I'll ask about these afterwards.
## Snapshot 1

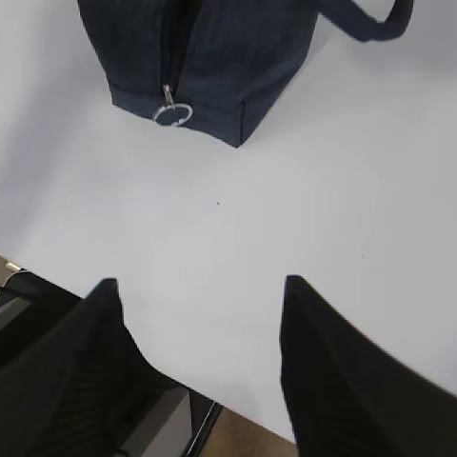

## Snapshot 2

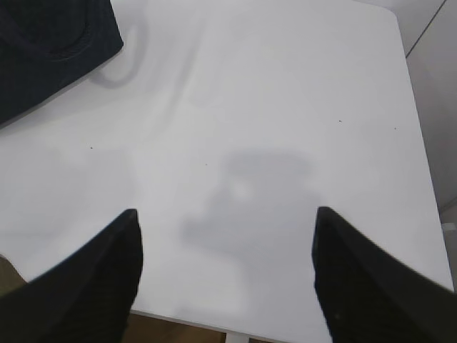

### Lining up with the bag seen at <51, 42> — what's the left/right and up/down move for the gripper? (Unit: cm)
left: 16.7 cm, up: 3.4 cm

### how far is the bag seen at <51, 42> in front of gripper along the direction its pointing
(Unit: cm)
roughly 26.7 cm

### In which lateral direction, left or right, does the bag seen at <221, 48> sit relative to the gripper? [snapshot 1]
right

